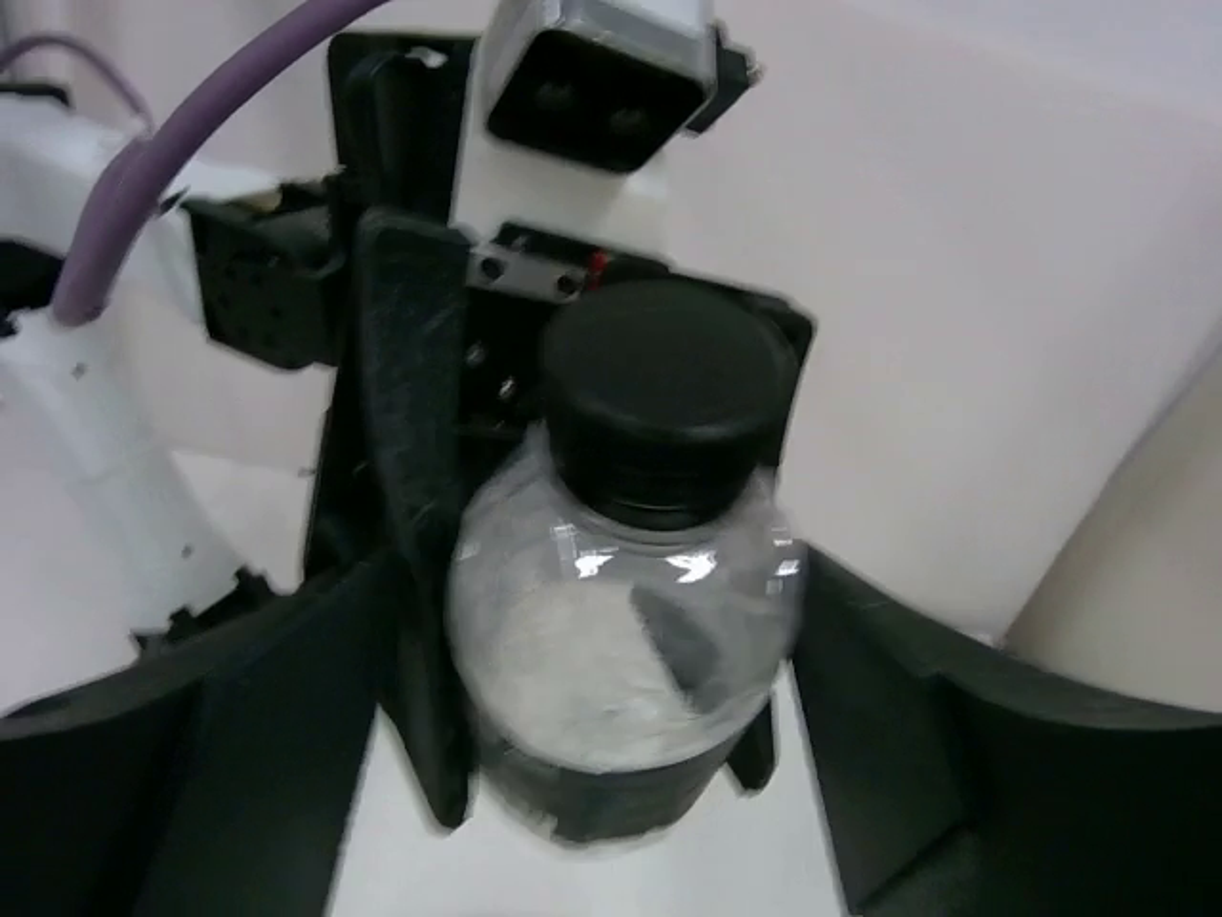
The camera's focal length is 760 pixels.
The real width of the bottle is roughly 2.2 inches.
